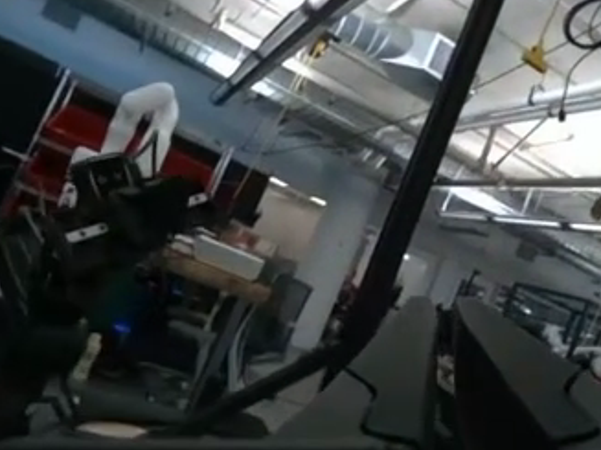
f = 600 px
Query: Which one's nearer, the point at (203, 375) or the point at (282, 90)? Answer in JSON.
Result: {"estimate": "point at (203, 375)"}
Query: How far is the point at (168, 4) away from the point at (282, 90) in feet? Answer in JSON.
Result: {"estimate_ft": 3.9}
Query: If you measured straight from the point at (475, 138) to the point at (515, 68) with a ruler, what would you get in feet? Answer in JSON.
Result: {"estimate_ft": 4.4}
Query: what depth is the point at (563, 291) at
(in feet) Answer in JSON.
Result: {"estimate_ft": 16.9}
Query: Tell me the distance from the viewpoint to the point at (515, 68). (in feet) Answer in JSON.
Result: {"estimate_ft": 13.4}
